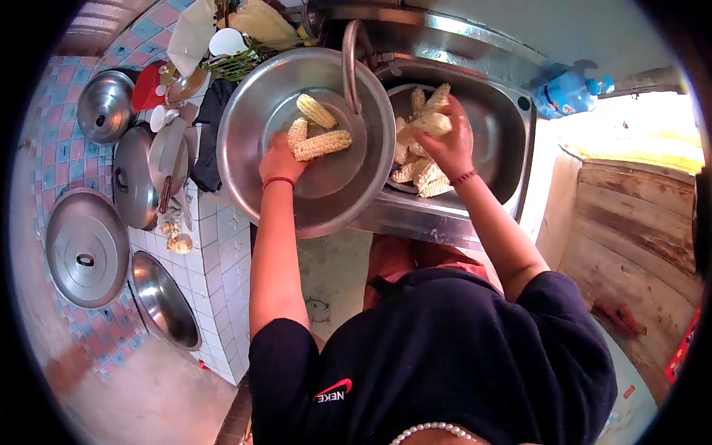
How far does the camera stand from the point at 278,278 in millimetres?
329

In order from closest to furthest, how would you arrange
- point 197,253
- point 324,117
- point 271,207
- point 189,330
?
1. point 271,207
2. point 324,117
3. point 197,253
4. point 189,330

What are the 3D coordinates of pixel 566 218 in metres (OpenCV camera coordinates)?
(1.529, -0.038, 1.195)

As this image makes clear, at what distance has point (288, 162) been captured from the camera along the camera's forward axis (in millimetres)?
434

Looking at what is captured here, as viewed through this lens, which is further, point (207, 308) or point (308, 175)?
point (207, 308)

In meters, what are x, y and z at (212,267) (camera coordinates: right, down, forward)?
(-0.550, 0.160, 0.701)

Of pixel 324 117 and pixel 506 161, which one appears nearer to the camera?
pixel 324 117

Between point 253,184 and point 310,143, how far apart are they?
17.7 cm

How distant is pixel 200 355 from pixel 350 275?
1.02m

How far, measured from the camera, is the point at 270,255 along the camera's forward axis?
1.133 ft

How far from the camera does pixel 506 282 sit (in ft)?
1.11

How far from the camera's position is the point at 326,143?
17.71 inches

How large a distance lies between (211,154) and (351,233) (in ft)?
3.22

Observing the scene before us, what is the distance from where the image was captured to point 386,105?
1.191ft

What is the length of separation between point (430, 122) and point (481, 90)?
40.4 centimetres

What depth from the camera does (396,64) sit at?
43.7cm

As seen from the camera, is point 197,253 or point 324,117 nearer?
point 324,117

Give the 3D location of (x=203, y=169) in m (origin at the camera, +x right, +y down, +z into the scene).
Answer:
(-0.465, -0.161, 0.543)

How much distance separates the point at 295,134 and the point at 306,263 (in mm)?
1201

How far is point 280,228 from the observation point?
14.79 inches

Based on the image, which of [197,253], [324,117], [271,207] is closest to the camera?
[271,207]

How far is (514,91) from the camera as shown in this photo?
1.348 feet

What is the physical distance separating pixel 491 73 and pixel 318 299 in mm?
1536
